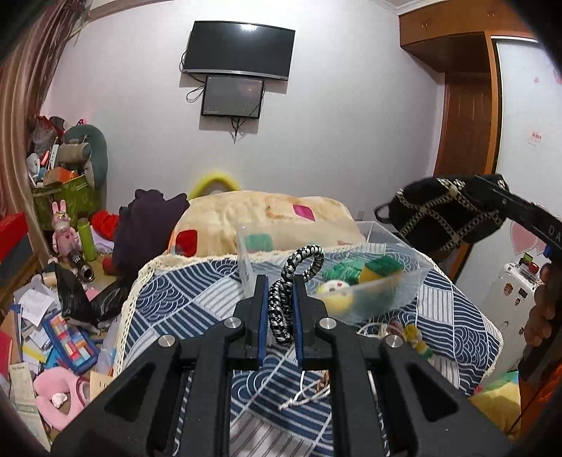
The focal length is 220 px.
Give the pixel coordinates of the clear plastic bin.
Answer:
(404,281)

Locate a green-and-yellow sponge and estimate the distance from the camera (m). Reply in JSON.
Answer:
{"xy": [381, 271], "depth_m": 0.244}

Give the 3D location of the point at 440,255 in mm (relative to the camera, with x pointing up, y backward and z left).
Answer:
(-287, -1764, -1622)

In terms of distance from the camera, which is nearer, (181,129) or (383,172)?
(181,129)

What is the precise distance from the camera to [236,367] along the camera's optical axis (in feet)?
0.203

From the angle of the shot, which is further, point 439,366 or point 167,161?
point 167,161

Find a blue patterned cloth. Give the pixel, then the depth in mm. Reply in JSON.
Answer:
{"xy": [197, 302], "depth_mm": 264}

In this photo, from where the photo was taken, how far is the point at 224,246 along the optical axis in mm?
624

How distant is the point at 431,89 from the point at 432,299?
246.6 cm

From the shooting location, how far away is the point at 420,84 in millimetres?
1499

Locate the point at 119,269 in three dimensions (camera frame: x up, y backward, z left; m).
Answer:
(-0.132, -0.534, 0.513)

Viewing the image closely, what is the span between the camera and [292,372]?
188mm

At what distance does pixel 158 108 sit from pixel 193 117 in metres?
0.272

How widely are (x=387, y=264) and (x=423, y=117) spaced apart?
2.268 m

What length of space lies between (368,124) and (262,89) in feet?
3.073

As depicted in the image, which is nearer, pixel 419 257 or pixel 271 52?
pixel 419 257

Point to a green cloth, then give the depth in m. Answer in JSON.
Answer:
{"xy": [341, 272], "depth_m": 0.310}

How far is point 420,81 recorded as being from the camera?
1.487 metres

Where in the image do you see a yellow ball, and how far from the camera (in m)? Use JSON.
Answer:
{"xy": [334, 295], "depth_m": 0.202}

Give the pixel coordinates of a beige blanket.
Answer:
(267,218)

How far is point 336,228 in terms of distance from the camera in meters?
0.373

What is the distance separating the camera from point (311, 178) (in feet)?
5.476

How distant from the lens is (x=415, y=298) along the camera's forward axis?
11.32 inches
